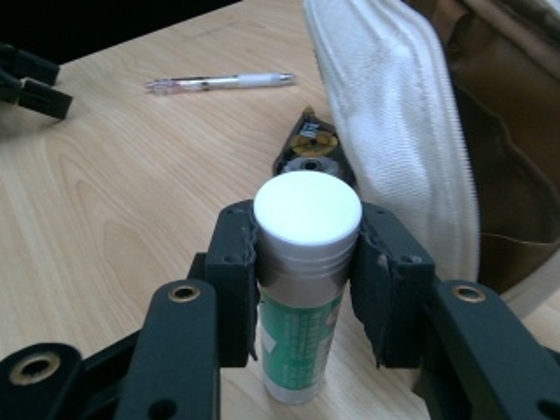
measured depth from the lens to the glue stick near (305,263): 8 centimetres
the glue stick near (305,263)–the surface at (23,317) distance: 18 centimetres
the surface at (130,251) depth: 22 centimetres
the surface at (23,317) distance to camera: 19 centimetres
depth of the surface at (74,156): 30 centimetres
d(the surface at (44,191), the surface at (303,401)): 24 centimetres
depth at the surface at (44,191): 27 centimetres
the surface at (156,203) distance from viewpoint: 25 centimetres
